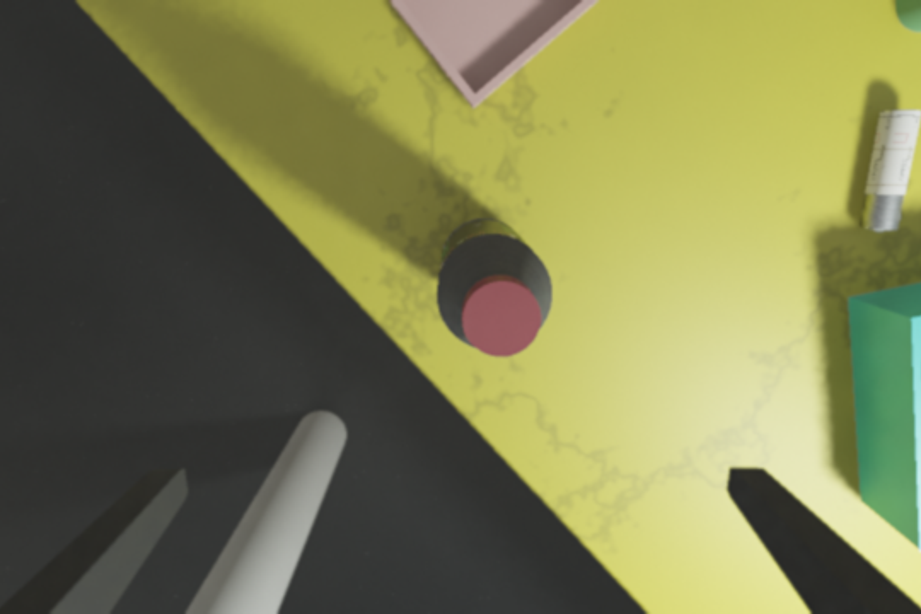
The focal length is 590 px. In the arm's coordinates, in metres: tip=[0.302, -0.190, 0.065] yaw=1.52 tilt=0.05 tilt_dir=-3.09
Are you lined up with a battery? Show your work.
Battery: pixel (889, 169)
Where the gripper would land: (455, 309)
Offset right in the picture ≈ 0.244 m
Offset up in the picture ≈ 0.054 m
Picture right, in the arm's axes = (cos(yaw), sin(yaw)) = (cos(1.52), sin(1.52)) = (0.051, 0.999)
Picture up, in the arm's axes = (-sin(yaw), cos(yaw)) = (-0.999, 0.051)
Move = offset right × picture right + offset up × picture up = 0.244 × (0.051, 0.999) + 0.054 × (-0.999, 0.051) = (-0.042, 0.247) m
Target = tip + move = (0.302, -0.190) + (-0.042, 0.247) = (0.260, 0.057) m
Distance to move = √((-0.042)² + 0.247²) = 0.251 m
Lined up (within 0.02 m)? 0.251 ≥ 0.02, so no
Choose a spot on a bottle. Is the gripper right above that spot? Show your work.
Bottle: pixel (497, 299)
Where the gripper would land: (455, 309)
Offset right in the picture ≈ 0.017 m
Offset up in the picture ≈ 0.010 m
Picture right, in the arm's axes = (cos(yaw), sin(yaw)) = (cos(1.52), sin(1.52)) = (0.051, 0.999)
Picture up, in the arm's axes = (-sin(yaw), cos(yaw)) = (-0.999, 0.051)
Move = offset right × picture right + offset up × picture up = 0.017 × (0.051, 0.999) + 0.010 × (-0.999, 0.051) = (-0.009, 0.017) m
Target = tip + move = (0.302, -0.190) + (-0.009, 0.017) = (0.293, -0.173) m
Distance to move = √((-0.009)² + 0.017²) = 0.019 m
Lined up (within 0.02 m)? 0.019 < 0.02, so yes
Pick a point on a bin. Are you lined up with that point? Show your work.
Bin: pixel (899, 408)
Where the gripper would land: (455, 309)
Offset right in the picture ≈ 0.255 m
Offset up in the picture ≈ -0.079 m
Picture right, in the arm's axes = (cos(yaw), sin(yaw)) = (cos(1.52), sin(1.52)) = (0.051, 0.999)
Picture up, in the arm's axes = (-sin(yaw), cos(yaw)) = (-0.999, 0.051)
Move = offset right × picture right + offset up × picture up = 0.255 × (0.051, 0.999) + (-0.079) × (-0.999, 0.051) = (0.092, 0.251) m
Target = tip + move = (0.302, -0.190) + (0.092, 0.251) = (0.394, 0.061) m
Distance to move = √(0.092² + 0.251²) = 0.267 m
Lined up (within 0.02 m)? 0.267 ≥ 0.02, so no
